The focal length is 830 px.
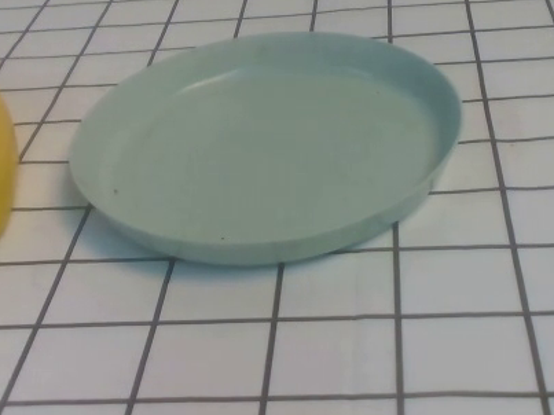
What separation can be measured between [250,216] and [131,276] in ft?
0.195

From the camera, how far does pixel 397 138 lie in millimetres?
416

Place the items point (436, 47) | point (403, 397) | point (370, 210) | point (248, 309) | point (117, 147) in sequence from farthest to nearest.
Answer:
point (436, 47) → point (117, 147) → point (370, 210) → point (248, 309) → point (403, 397)

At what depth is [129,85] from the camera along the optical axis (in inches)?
17.88

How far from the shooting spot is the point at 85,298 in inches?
13.83

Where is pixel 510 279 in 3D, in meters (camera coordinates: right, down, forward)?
(0.094, 0.029, 0.331)

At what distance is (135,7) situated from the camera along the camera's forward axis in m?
0.594

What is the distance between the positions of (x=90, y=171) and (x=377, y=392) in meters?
0.188

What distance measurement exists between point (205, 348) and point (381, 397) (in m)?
0.072

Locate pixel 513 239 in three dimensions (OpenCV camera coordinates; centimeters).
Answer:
(10.1, 1.4, 35.1)

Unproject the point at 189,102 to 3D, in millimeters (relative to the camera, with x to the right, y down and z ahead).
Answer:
(-48, -57, 465)

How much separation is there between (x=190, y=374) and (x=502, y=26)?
31.5 centimetres

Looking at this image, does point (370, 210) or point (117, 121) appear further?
point (117, 121)

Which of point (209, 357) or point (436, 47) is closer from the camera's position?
point (209, 357)

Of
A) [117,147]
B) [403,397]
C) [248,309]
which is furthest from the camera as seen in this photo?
[117,147]

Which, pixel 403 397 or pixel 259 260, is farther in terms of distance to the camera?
pixel 259 260

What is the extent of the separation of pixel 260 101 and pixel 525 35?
0.551ft

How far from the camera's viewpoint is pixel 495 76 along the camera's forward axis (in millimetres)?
465

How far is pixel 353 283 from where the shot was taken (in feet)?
1.113

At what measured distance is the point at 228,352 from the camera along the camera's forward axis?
1.036 ft

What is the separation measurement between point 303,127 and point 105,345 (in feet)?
0.540

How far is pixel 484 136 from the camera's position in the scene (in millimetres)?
417

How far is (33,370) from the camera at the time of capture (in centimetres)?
32.0
